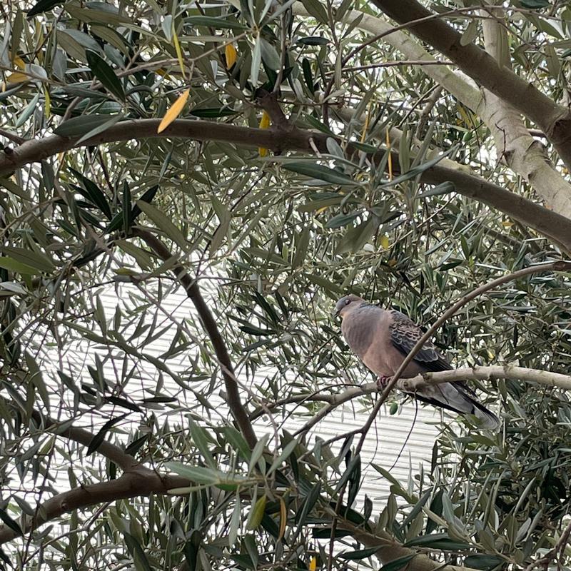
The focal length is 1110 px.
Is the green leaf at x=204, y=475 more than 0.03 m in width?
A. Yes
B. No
B

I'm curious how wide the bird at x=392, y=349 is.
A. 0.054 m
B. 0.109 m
B

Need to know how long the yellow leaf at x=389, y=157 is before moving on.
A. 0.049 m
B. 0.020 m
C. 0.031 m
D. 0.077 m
A

